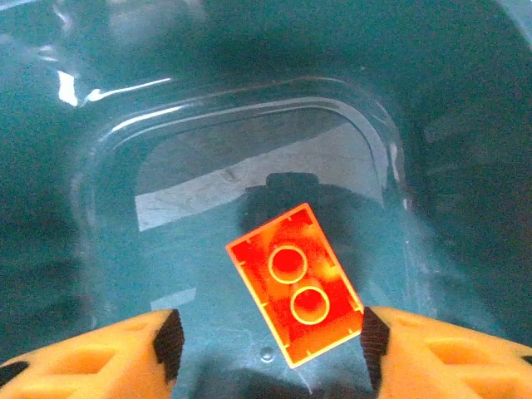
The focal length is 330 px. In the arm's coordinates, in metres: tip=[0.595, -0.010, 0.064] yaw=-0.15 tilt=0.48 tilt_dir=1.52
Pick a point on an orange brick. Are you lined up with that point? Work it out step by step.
Orange brick: pixel (295, 283)
Spot straight below the gripper: (274, 303)
Gap right in the image: about 0.007 m
Gap up in the image: about 0.006 m
Image right, in the arm's axes = (cos(yaw), sin(yaw)) = (cos(-0.15), sin(-0.15)) = (0.989, -0.149)
Image up, in the arm's axes = (-sin(yaw), cos(yaw)) = (0.149, 0.989)
Move = gap right * image right + gap up * image up = 0.007 * (0.989, -0.149) + 0.006 * (0.149, 0.989) = (0.008, 0.005) m
Goal = tip + move = (0.595, -0.010) + (0.008, 0.005) = (0.603, -0.005) m
Length of the move = sqrt(0.008^2 + 0.005^2) = 0.009 m
Lined up (within 0.02 m)? 0.009 < 0.02, so yes
